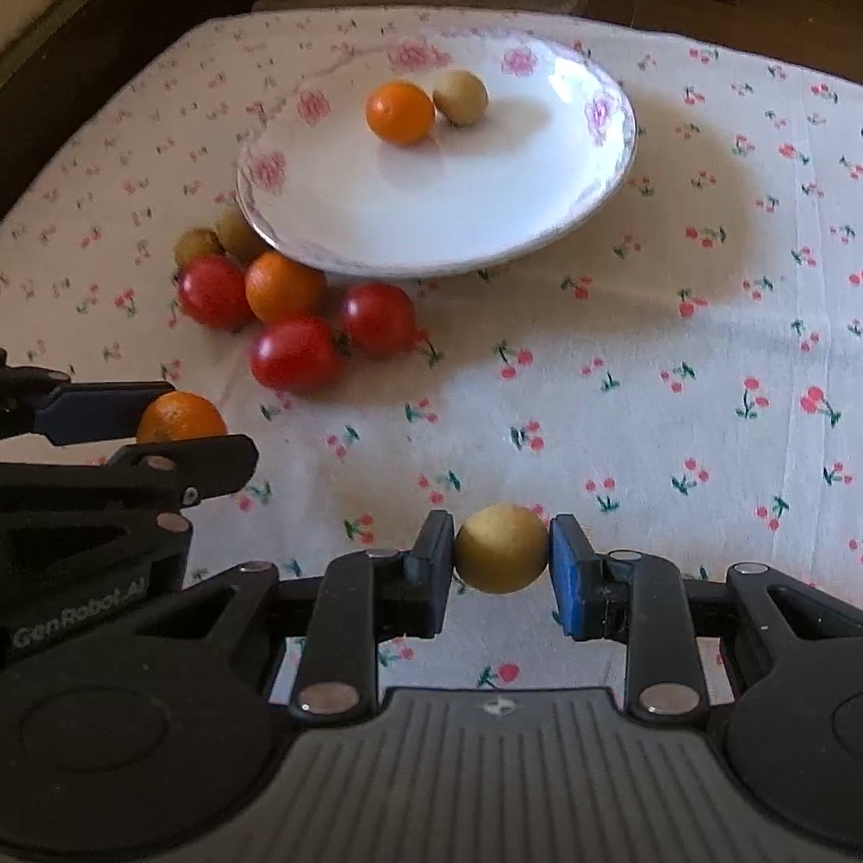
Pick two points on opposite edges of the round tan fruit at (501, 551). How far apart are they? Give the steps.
Real size ≈ 2.2 cm
Edges: (501, 503), (501, 594)
Size in the image = 594 − 503 = 91 px
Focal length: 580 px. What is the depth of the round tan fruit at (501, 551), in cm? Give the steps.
Distance from the camera = focal length × real size ÷ size in the image = 580 × 2.2 ÷ 91 = 14.0 cm
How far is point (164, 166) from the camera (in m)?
0.290
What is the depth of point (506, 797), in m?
0.043
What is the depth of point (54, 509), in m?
0.092
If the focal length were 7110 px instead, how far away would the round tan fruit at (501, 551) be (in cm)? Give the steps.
Distance from the camera = focal length × real size ÷ size in the image = 7110 × 2.2 ÷ 91 = 171.9 cm
